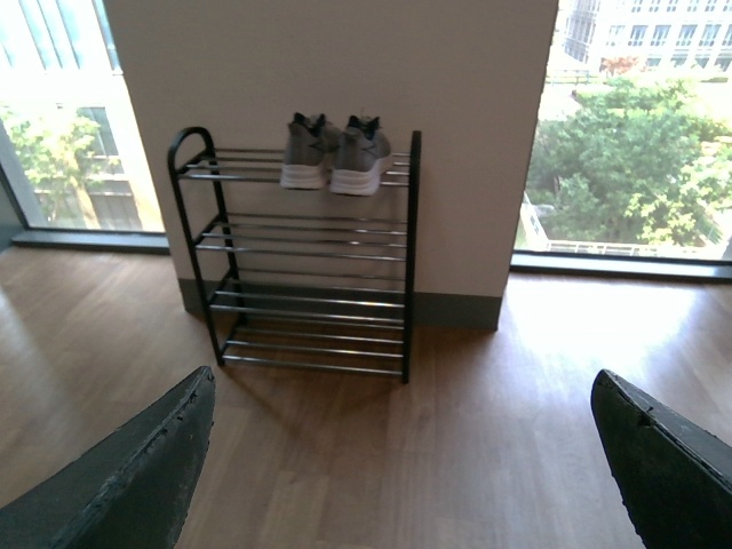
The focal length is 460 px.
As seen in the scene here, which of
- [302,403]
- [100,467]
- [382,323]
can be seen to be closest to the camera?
[100,467]

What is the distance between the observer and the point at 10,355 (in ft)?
3.75

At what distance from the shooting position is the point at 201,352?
1151 mm

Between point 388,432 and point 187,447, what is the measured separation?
90.6cm

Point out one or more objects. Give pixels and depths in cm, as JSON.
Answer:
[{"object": "shoe rack", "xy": [412, 251], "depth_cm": 95.0}]

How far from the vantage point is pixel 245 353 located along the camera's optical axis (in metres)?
1.15

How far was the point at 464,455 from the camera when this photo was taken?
89.4cm

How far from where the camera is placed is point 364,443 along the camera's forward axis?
922 millimetres

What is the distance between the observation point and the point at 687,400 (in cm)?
99.8

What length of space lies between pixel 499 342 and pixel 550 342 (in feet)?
0.44

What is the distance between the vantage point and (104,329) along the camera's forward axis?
122.7 cm

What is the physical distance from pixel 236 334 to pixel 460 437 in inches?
24.85

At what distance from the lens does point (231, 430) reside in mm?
951

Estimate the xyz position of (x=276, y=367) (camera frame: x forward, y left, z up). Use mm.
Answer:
(1104, 218, -214)

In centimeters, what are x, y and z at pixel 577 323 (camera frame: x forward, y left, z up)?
(123.3, -57.3, -11.8)

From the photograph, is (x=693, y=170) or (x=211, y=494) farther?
(x=693, y=170)

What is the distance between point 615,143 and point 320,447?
3.821 feet

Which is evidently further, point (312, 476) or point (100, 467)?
point (312, 476)
